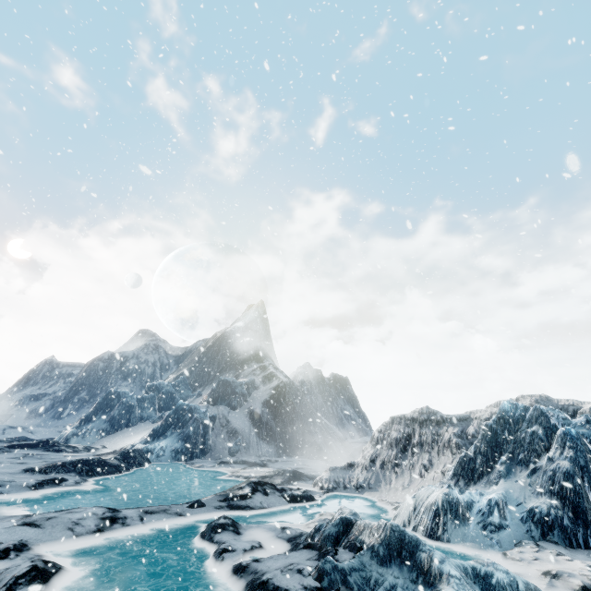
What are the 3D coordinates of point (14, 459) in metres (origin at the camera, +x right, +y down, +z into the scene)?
(-21.45, 12.51, 22.55)

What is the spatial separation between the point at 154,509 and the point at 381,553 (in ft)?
28.8

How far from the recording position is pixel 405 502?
39.8ft

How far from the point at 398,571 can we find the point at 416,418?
16.1 metres

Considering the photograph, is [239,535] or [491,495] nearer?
[239,535]

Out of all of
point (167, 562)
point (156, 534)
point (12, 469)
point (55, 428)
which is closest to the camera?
point (167, 562)

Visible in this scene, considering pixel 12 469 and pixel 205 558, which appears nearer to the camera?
pixel 205 558

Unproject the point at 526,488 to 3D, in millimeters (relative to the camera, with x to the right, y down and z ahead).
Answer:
(9320, 7758, 11906)

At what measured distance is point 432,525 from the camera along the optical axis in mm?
10188

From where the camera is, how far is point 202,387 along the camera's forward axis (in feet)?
177

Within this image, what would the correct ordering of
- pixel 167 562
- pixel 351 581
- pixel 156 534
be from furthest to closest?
pixel 156 534, pixel 167 562, pixel 351 581

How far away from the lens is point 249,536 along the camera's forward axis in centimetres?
939

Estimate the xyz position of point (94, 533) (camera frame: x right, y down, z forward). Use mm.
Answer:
(-5990, 7091, 8812)

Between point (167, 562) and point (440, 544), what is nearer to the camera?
point (167, 562)

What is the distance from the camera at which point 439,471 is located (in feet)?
55.6

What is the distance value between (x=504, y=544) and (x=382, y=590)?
6.51 meters

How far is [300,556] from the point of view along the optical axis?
23.8 ft

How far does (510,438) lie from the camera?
14.8 m

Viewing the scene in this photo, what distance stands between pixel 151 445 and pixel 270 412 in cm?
1547

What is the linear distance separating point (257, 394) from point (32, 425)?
6029 cm

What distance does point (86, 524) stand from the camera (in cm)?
903

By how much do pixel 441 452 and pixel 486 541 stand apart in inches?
349

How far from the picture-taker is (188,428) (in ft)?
108
